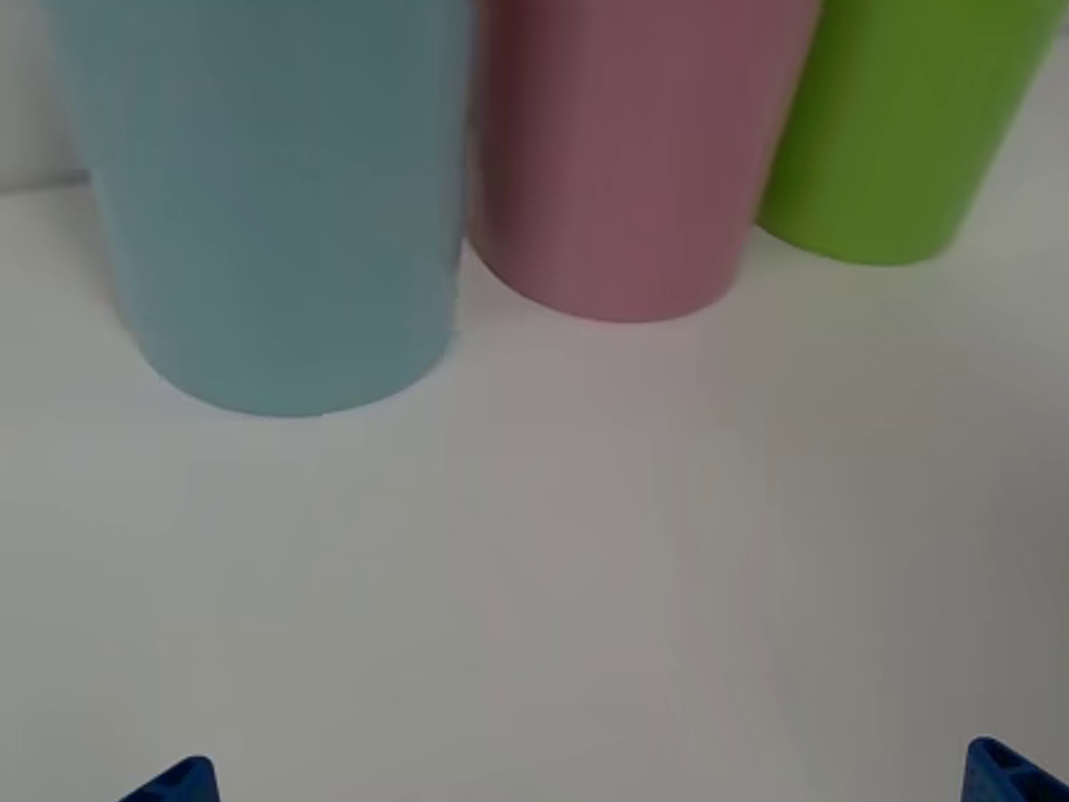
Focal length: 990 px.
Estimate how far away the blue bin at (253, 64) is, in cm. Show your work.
Real size: about 14.2 cm
Edge pixels: (56, 44), (468, 76)
Apparent size = sqrt((468 - 56)^2 + (76 - 44)^2) = 413 px
Depth = focal length * real size / apparent size = 990 * 14.2 / 413 = 34.0 cm
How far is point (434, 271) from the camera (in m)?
0.43
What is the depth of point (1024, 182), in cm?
67.4
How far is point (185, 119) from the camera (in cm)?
33.3
